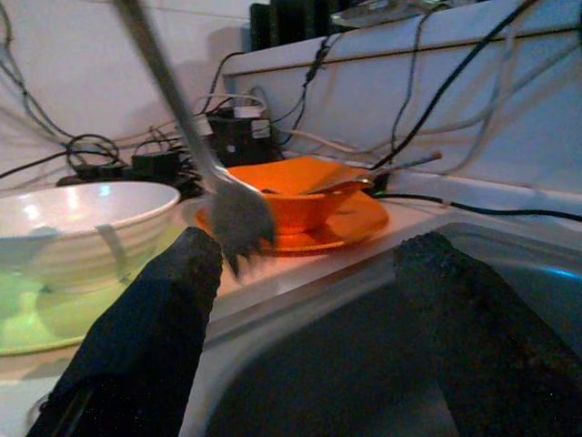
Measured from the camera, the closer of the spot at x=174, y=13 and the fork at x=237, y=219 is the fork at x=237, y=219.
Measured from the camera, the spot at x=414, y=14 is 43.6 cm away.
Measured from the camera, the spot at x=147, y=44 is 10.9 cm away.
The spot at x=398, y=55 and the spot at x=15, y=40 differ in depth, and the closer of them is the spot at x=398, y=55.
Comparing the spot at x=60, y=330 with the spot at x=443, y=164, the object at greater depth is the spot at x=443, y=164.
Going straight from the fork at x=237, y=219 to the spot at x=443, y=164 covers 40.7 cm.
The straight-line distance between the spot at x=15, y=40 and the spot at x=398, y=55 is 63.1 cm.
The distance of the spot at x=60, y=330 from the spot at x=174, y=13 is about 72.6 cm.
